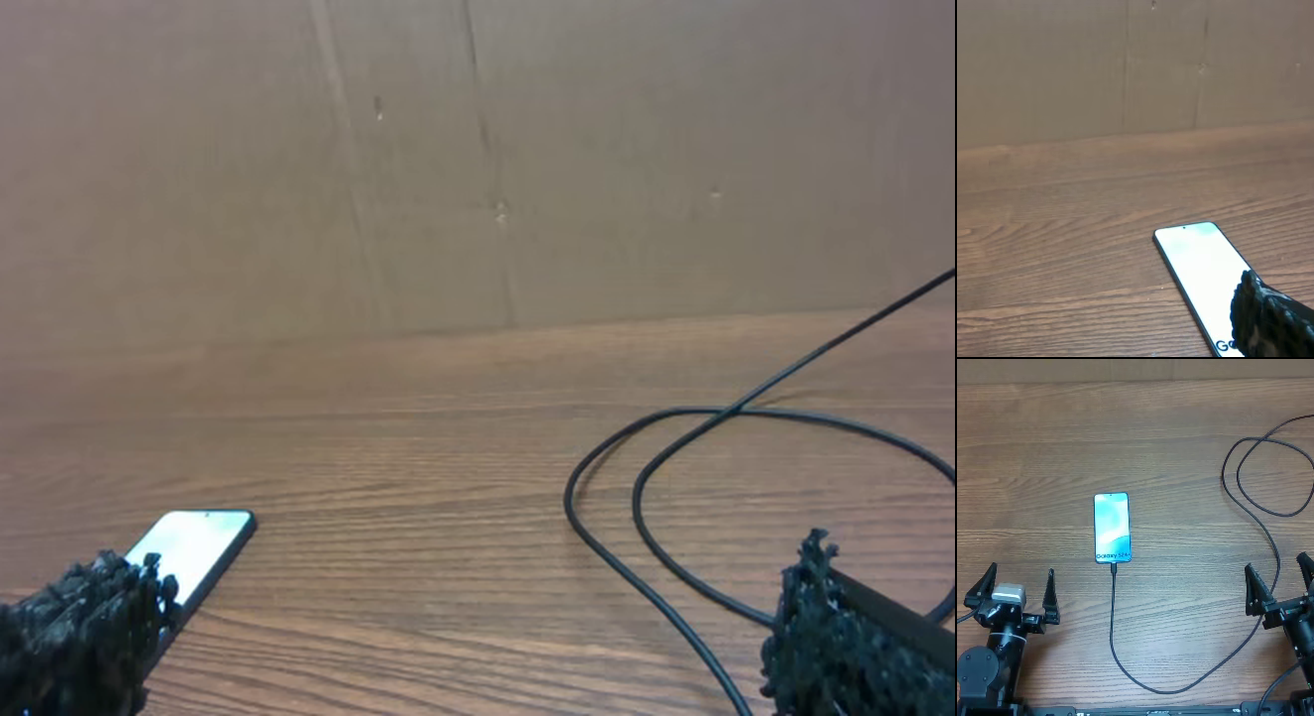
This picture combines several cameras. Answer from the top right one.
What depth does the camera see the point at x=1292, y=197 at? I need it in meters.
~0.464 meters
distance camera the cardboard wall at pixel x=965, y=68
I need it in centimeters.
~50.8 centimeters
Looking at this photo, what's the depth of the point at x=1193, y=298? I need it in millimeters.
~298 millimeters
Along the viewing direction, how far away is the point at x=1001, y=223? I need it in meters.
~0.383 meters
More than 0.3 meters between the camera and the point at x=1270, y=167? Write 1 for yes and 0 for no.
1
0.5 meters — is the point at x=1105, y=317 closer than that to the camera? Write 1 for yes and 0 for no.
1
